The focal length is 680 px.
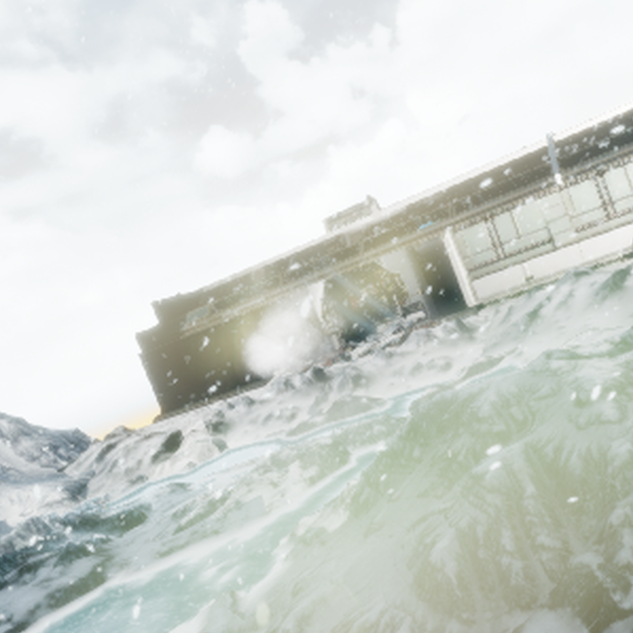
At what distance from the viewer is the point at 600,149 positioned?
25.6 metres

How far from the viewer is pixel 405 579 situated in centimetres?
646

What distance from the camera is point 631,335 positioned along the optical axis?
13.5m

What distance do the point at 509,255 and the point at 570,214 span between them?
227cm

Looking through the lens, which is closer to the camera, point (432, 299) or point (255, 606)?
point (255, 606)

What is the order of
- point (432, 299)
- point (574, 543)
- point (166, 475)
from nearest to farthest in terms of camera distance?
point (574, 543) → point (166, 475) → point (432, 299)

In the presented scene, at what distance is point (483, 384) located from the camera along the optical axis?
8577mm

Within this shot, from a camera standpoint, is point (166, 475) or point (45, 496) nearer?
point (166, 475)

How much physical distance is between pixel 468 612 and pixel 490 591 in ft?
0.83

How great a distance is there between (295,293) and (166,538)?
1433cm

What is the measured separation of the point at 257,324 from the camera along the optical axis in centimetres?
2651

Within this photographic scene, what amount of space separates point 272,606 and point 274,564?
201 centimetres

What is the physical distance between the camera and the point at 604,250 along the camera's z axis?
2094cm

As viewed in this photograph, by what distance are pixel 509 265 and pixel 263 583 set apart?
52.4 ft

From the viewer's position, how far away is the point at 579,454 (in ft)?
19.8

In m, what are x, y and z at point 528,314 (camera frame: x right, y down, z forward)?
(5.80, -0.02, 18.15)

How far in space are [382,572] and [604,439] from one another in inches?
104

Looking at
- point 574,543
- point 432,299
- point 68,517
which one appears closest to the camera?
point 574,543

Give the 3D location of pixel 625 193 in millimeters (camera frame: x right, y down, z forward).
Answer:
(9504, -3714, 20422)

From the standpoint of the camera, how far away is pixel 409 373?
19.2 meters

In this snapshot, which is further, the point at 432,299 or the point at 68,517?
the point at 432,299

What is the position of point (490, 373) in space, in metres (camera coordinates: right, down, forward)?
(4.40, 1.47, 16.76)

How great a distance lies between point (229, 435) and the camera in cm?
2122
